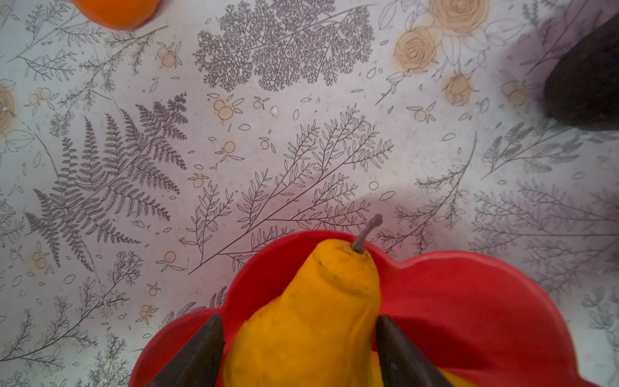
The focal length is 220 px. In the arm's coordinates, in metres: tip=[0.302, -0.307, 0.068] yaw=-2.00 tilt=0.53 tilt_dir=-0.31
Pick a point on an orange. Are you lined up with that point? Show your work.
Orange: pixel (114, 14)
Where the gripper would land: (301, 324)
Error right in the picture ≈ -0.127 m
Error up in the picture ≈ 0.172 m
Picture right, in the arm's axes = (cos(yaw), sin(yaw)) = (cos(-2.00), sin(-2.00)) = (-0.416, -0.909)
Picture up, in the arm's axes = (-sin(yaw), cos(yaw)) = (0.909, -0.416)
Move = error right * picture right + error up * picture up = -0.127 * (-0.416, -0.909) + 0.172 * (0.909, -0.416) = (0.209, 0.044) m
Target = tip + move = (0.302, -0.307) + (0.209, 0.044) = (0.511, -0.263) m
Distance to move = sqrt(0.209^2 + 0.044^2) = 0.214 m
Lined up (within 0.02 m)? 0.214 >= 0.02, so no
